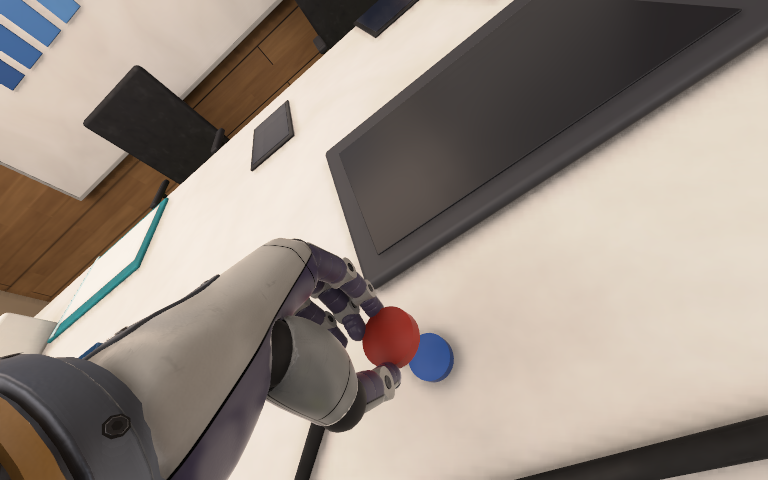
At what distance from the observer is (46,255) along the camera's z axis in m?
2.321

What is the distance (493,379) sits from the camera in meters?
0.216

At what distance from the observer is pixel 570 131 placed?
0.887 ft

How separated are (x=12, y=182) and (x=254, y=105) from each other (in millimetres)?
1752

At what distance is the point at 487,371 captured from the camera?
0.723 ft

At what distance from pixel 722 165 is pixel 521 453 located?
0.860 ft

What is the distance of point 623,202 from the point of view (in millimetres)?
230

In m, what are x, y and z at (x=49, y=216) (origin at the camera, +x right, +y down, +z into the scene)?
(-2.612, -0.184, 2.123)

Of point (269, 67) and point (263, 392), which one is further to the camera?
point (269, 67)

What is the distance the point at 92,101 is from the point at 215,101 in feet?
2.212

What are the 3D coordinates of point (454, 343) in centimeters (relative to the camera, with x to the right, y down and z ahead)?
(6.3, 9.3, 24.5)

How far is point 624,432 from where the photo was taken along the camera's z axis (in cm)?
16.7

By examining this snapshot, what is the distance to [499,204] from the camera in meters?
0.277

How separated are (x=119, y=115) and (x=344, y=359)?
6.882ft

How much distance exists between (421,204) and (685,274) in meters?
0.222

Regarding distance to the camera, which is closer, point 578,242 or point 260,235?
point 578,242

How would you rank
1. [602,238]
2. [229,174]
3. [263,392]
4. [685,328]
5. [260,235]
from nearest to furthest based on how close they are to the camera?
[263,392] < [685,328] < [602,238] < [260,235] < [229,174]

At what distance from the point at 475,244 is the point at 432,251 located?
0.148 ft

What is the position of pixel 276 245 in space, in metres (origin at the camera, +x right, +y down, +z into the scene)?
(-0.049, 0.003, 0.124)

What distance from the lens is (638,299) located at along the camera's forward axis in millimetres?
194

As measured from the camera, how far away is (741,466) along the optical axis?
0.461 feet

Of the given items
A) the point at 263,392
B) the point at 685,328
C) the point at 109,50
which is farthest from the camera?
the point at 109,50

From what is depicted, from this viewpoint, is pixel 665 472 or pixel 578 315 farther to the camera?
pixel 578 315
